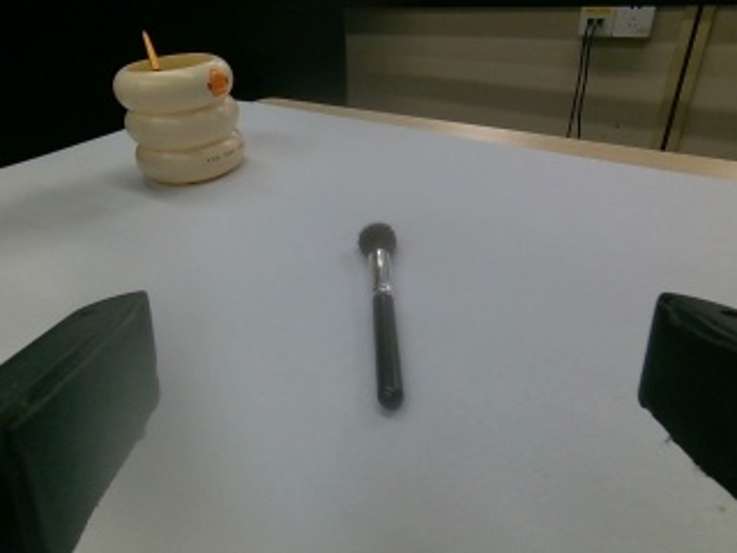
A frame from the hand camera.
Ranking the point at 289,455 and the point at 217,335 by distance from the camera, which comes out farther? point at 217,335
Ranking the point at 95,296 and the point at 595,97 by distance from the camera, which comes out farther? point at 595,97
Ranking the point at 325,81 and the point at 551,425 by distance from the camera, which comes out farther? point at 325,81
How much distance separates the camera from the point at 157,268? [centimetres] 33.4
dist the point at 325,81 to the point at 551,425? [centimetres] 137.3
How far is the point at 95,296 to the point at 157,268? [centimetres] 4.2
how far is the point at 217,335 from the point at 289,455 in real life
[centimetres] 9.3
